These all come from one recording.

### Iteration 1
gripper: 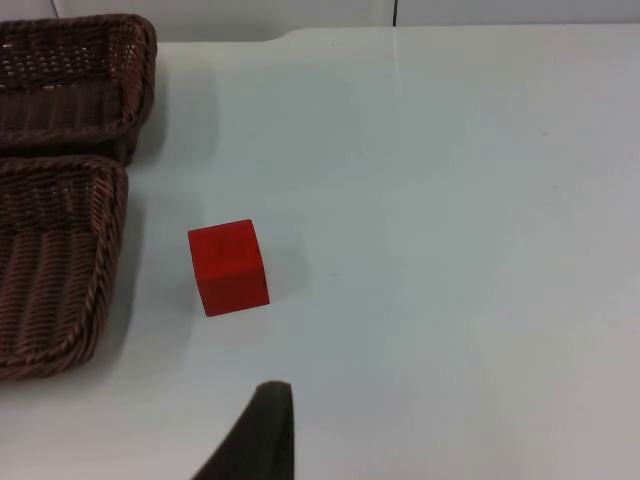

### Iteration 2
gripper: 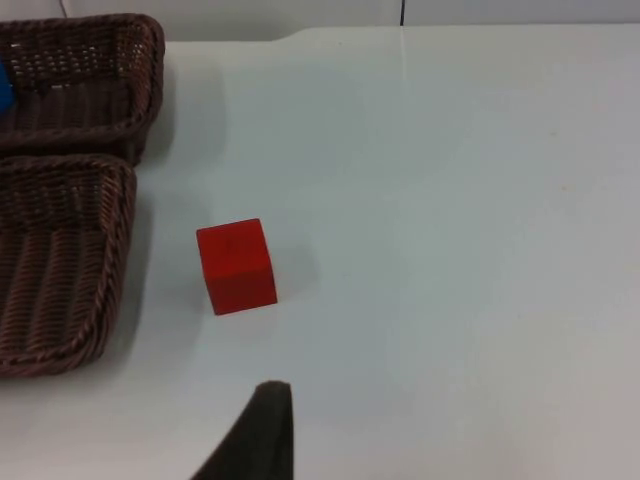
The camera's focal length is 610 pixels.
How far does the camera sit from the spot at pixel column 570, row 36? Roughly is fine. Approx. 70 cm
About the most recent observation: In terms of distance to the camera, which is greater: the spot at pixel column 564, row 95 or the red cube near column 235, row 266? The spot at pixel column 564, row 95
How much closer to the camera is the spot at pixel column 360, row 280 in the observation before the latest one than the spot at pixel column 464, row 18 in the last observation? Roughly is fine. 24 cm
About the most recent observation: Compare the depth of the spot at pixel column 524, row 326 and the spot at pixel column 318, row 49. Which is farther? The spot at pixel column 318, row 49
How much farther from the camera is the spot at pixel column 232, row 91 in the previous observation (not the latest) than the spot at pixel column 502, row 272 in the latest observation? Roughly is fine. 16 cm
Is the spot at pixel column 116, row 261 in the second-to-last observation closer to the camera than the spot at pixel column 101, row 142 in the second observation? Yep
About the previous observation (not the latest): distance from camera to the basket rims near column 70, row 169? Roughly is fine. Approx. 48 cm
